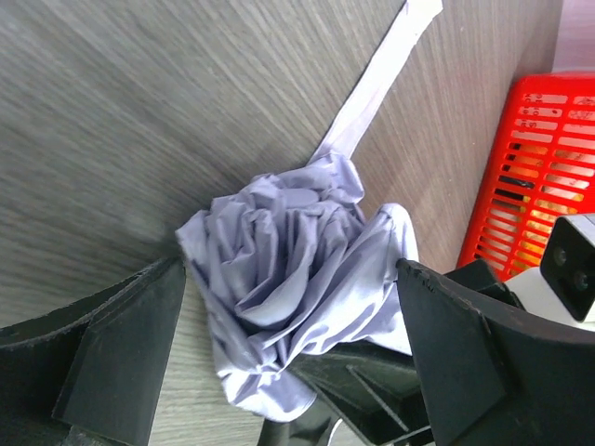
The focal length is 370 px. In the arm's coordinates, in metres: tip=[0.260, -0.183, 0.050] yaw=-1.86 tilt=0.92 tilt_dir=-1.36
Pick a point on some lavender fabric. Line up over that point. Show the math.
Lavender fabric: pixel (294, 273)
Spot straight below the gripper: (290, 269)
Offset right in the picture ~ -0.004 m
Offset up in the picture ~ 0.004 m
Picture right, in the arm's axes = (cos(yaw), sin(yaw)) = (cos(-1.86), sin(-1.86)) = (-0.285, -0.958)
Picture up, in the arm's axes = (-sin(yaw), cos(yaw)) = (0.958, -0.285)
Move = offset right * picture right + offset up * picture up = -0.004 * (-0.285, -0.958) + 0.004 * (0.958, -0.285) = (0.005, 0.003) m
Target = tip + move = (0.260, -0.183) + (0.005, 0.003) = (0.265, -0.180) m
Distance to move = sqrt(0.005**2 + 0.003**2) = 0.006 m
Lined up before the move (within 0.02 m)? 0.006 < 0.02, so yes
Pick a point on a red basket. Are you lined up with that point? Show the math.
Red basket: pixel (537, 177)
Spot straight below the gripper: (290, 269)
Offset right in the picture ~ 0.409 m
Offset up in the picture ~ -0.065 m (measured in the arm's xy plane; from this camera angle, the point appears above the landing spot)
Picture right, in the arm's axes = (cos(yaw), sin(yaw)) = (cos(-1.86), sin(-1.86)) = (-0.285, -0.958)
Picture up, in the arm's axes = (-sin(yaw), cos(yaw)) = (0.958, -0.285)
Move = offset right * picture right + offset up * picture up = 0.409 * (-0.285, -0.958) + (-0.065) * (0.958, -0.285) = (-0.179, -0.373) m
Target = tip + move = (0.260, -0.183) + (-0.179, -0.373) = (0.081, -0.556) m
Distance to move = sqrt((-0.179)**2 + (-0.373)**2) = 0.414 m
Lined up (within 0.02 m)? 0.414 >= 0.02, so no
